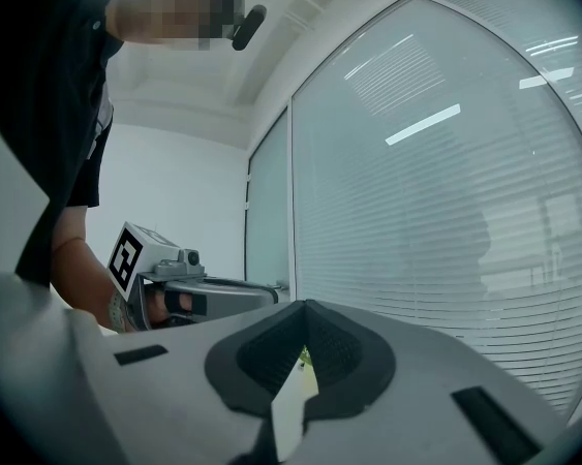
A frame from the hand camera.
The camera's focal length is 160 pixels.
(1) What depth does the camera see the spot at column 432, row 286 at? [metres]
Solution: about 0.30 meters
(2) What depth does the camera see the spot at column 354, row 145 at? [metres]
Solution: about 0.52 meters
(3) What depth does the camera see the spot at column 190, row 184 at? [metres]
Solution: about 1.42 meters
(4) What depth does the camera see the spot at column 216, row 265 at? [metres]
Solution: about 1.45 meters
(5) What depth does the camera see the spot at column 222, row 123 at? [metres]
Solution: about 1.74 meters
(6) What depth does the camera see the spot at column 161, row 160 at? [metres]
Solution: about 1.28 meters
